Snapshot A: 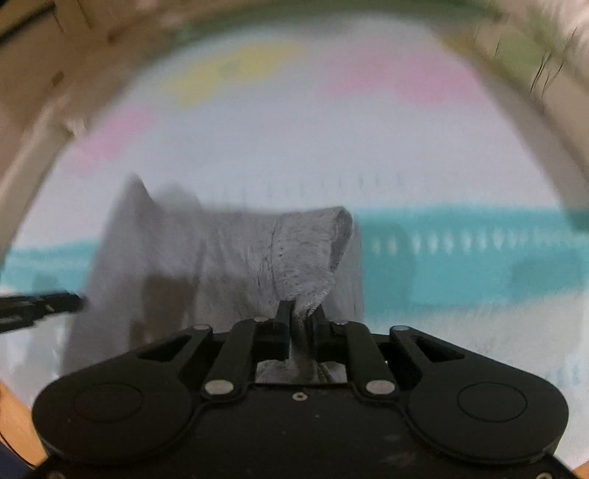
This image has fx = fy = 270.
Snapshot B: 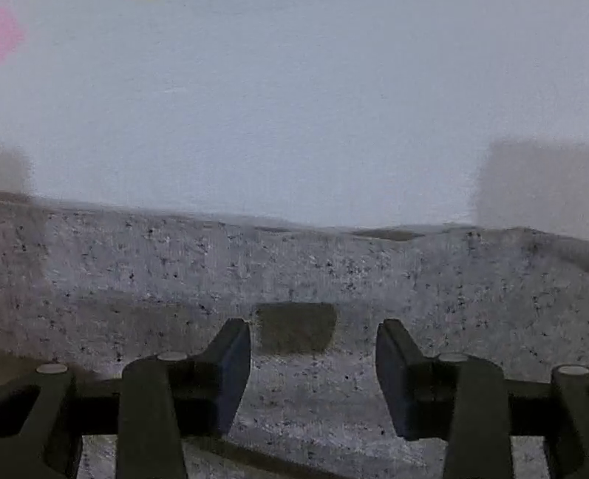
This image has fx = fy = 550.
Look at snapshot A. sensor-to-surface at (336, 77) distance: 41 centimeters.
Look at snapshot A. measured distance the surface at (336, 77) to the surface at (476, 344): 45 centimeters.
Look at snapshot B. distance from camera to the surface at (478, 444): 7 centimeters.
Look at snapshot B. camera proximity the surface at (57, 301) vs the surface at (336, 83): The surface at (57, 301).
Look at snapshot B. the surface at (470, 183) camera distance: 22 centimeters.
